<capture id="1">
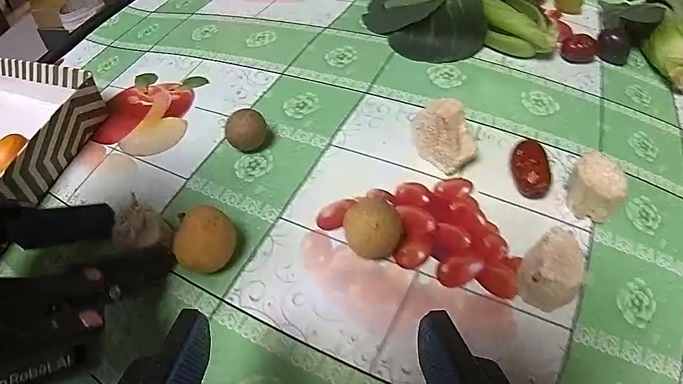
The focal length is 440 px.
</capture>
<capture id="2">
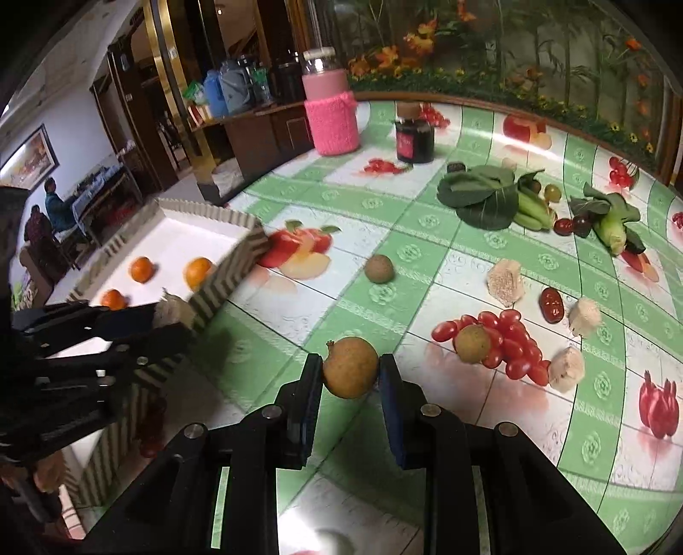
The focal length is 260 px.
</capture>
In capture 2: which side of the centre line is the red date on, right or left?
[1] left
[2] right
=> [2]
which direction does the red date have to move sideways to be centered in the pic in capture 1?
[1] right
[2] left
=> [2]
